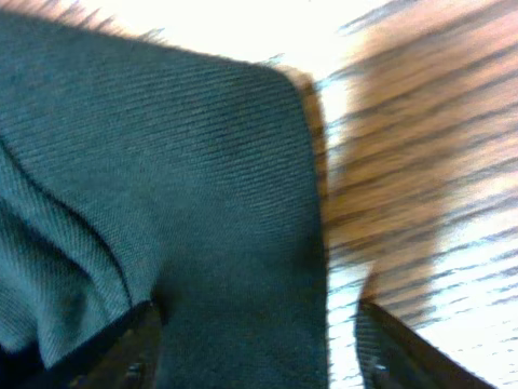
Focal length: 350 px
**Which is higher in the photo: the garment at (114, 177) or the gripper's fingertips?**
The garment at (114, 177)

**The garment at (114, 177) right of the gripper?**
No

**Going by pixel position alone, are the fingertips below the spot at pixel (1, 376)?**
No

